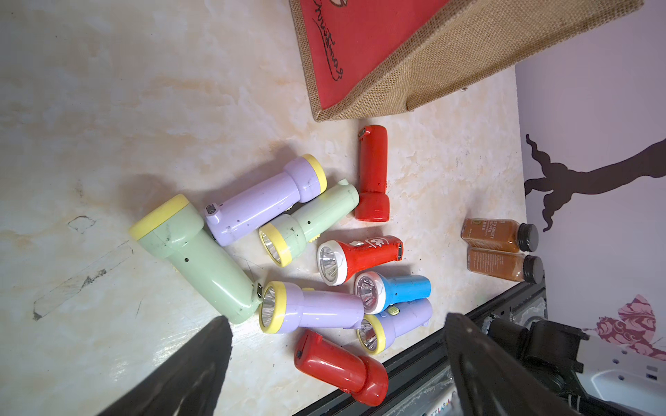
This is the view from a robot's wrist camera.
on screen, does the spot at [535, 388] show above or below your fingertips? below
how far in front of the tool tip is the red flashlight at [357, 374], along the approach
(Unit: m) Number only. 0.095
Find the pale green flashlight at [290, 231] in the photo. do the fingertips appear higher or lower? lower
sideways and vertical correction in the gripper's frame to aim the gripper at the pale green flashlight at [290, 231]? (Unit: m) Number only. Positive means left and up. 0.045, -0.041
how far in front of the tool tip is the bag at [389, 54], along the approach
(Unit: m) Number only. 0.163
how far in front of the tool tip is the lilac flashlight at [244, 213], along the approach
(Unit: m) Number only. 0.125
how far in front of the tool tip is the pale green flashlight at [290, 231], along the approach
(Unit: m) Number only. 0.129
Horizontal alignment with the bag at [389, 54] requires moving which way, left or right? right
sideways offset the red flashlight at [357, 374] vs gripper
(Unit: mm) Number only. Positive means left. -26
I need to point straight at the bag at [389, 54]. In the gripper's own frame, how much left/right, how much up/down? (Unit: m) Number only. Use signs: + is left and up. -0.045, 0.102
